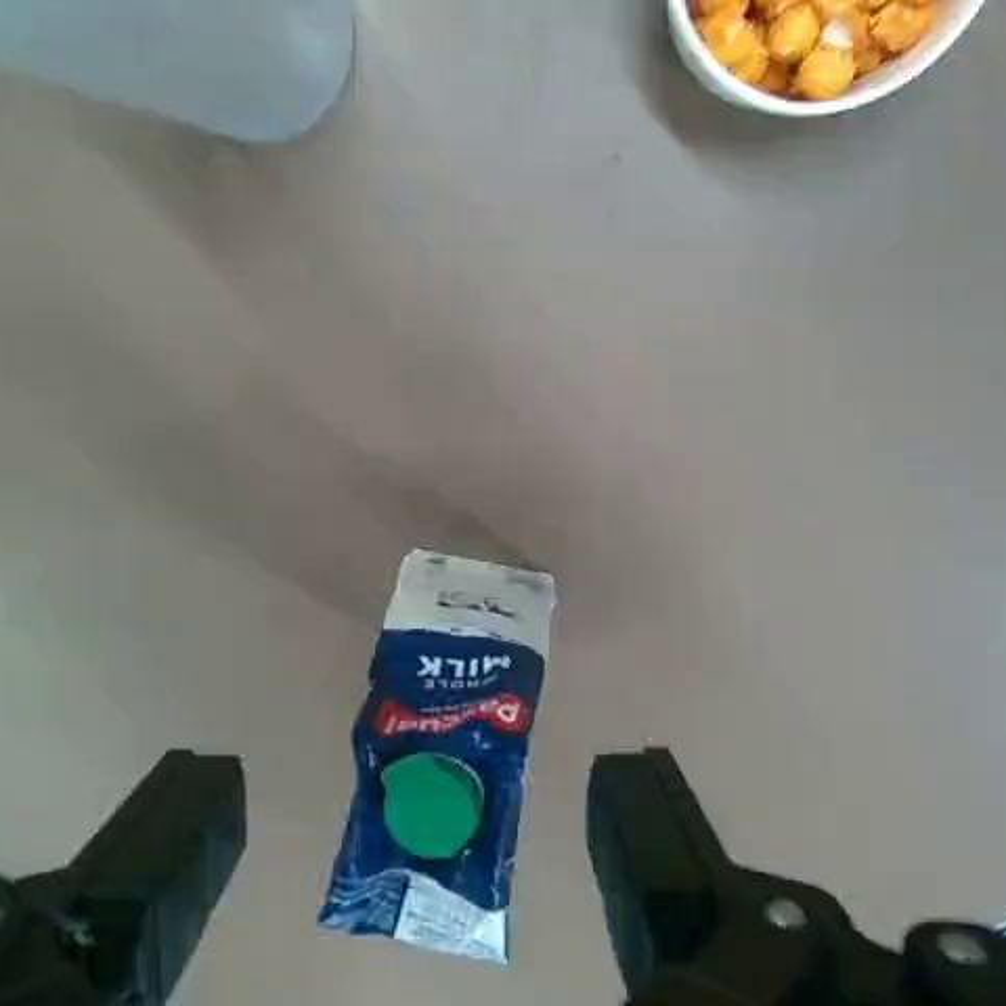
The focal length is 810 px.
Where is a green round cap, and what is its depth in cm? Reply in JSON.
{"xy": [432, 791], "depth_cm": 26.2}
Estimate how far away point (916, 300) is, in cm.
37.7
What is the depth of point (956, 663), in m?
0.434
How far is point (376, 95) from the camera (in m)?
0.369
